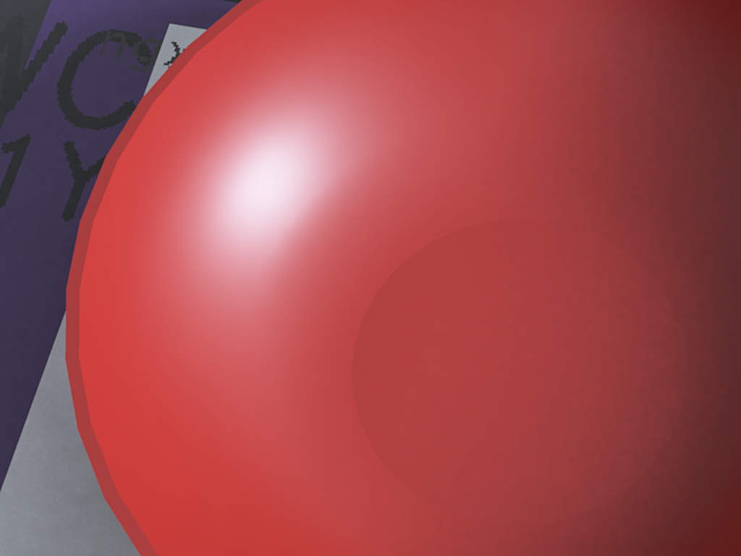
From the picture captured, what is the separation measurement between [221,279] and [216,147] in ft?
0.103

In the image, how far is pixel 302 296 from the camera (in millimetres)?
440

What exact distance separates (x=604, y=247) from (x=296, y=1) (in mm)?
94

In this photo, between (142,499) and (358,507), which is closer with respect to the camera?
(142,499)

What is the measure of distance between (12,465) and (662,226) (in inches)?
6.54

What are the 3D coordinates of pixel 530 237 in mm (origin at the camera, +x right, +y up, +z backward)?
(39, 10, -443)

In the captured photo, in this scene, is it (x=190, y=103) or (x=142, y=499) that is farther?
(x=190, y=103)

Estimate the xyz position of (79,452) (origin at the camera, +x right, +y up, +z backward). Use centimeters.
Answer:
(-6.9, -4.2, -43.6)

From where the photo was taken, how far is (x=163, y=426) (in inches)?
15.98

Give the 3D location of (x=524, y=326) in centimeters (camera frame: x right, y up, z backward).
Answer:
(3.7, -1.2, -43.3)

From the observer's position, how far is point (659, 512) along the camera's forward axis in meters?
0.408

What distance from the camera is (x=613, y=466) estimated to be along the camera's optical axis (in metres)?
0.415

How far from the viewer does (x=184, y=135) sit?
426 millimetres

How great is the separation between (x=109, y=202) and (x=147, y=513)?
73 millimetres

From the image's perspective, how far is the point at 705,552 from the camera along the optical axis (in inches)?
15.60

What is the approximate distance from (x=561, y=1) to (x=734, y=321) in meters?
0.087

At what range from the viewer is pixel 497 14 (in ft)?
1.454

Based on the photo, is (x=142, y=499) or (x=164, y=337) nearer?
(x=142, y=499)

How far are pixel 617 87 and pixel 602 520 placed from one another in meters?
0.106

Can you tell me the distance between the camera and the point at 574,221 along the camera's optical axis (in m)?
0.444

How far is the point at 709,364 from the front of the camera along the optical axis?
0.423 meters
